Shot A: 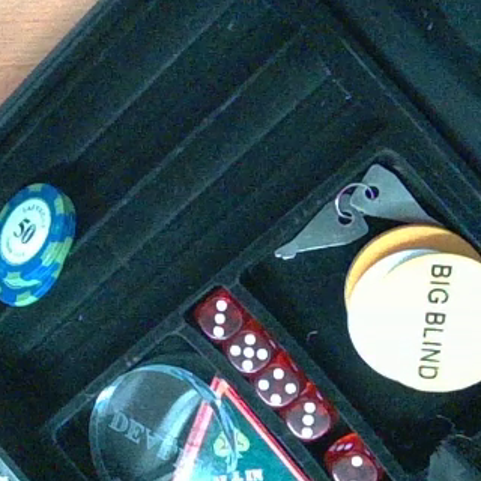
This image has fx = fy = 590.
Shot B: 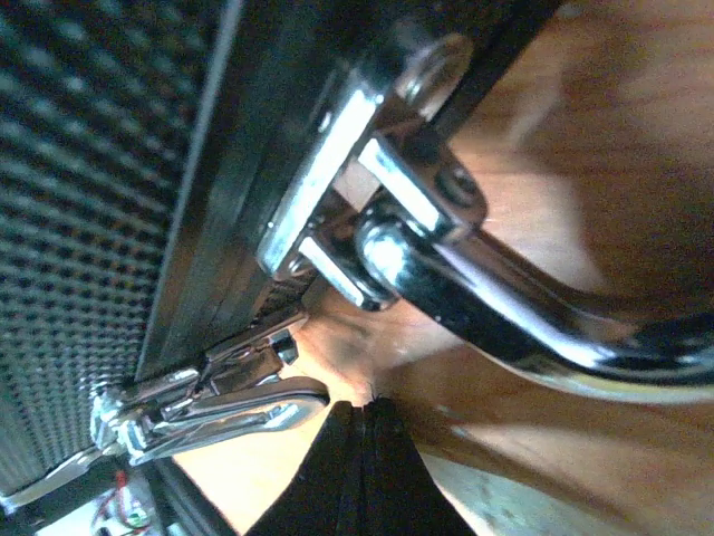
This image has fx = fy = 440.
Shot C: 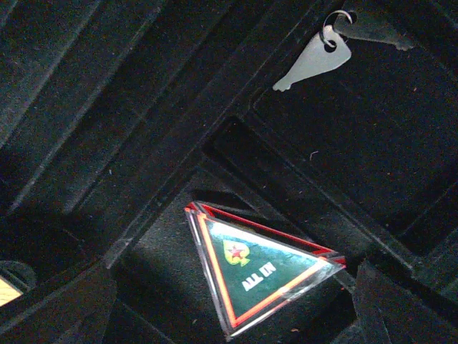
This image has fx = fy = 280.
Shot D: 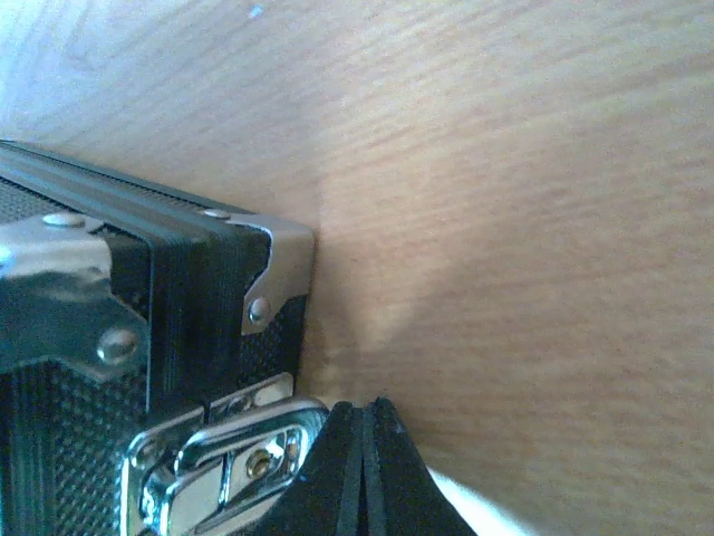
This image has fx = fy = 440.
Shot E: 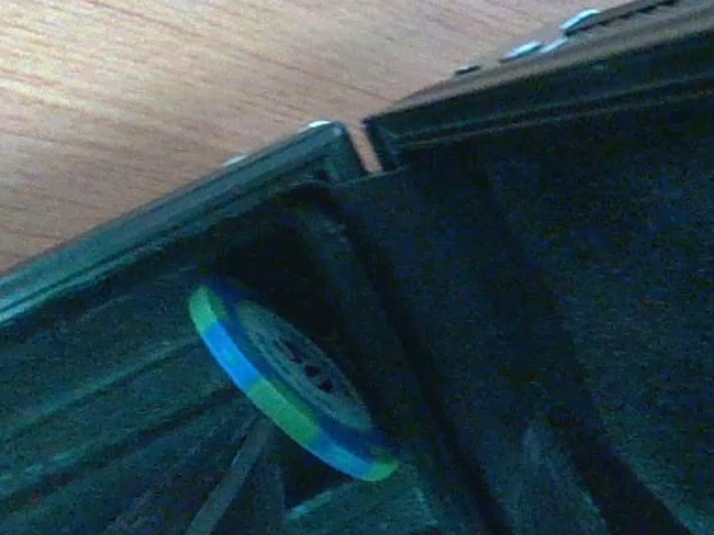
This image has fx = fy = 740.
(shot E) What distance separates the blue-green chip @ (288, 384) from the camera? 4.2 inches
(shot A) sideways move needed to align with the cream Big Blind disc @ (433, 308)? right by 3.1 inches
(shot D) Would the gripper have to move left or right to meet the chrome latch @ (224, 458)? left
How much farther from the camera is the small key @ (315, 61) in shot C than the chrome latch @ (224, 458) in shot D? 1.7 inches
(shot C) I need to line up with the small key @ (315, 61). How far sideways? right by 1.4 inches
